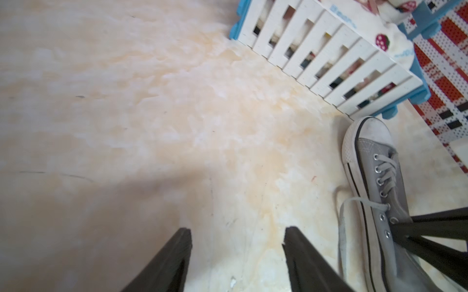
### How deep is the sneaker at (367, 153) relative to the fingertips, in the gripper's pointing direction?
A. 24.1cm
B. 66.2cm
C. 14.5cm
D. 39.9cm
C. 14.5cm

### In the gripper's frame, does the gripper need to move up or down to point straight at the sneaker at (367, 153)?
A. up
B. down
B. down

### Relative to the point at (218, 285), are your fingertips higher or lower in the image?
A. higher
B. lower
A. higher

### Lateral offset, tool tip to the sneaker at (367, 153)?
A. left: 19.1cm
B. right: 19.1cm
B. right: 19.1cm

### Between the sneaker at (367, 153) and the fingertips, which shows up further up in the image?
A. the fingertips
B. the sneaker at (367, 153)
B. the sneaker at (367, 153)

